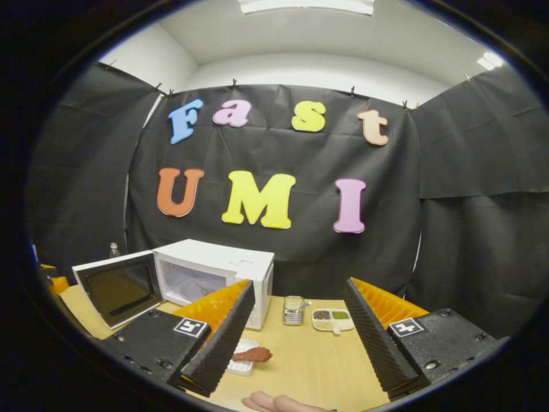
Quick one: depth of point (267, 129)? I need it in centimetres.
99.8 centimetres

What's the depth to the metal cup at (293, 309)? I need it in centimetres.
63.7 centimetres

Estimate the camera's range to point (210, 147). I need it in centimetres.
98.5 centimetres

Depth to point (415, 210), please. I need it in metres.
0.787 metres

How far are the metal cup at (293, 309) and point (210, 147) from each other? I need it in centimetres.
103.6 centimetres

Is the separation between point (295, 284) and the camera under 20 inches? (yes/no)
no

